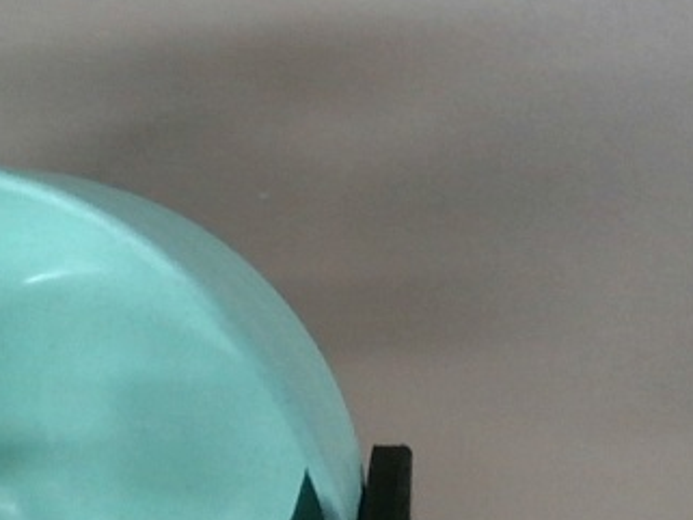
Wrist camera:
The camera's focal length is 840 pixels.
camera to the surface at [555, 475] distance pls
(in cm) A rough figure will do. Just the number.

32

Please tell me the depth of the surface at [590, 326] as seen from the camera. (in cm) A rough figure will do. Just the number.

30

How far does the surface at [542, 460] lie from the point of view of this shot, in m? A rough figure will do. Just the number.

0.32

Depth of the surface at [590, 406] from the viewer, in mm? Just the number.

309

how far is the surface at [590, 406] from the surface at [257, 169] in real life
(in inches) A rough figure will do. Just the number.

6

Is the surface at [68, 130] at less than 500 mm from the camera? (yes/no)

Yes

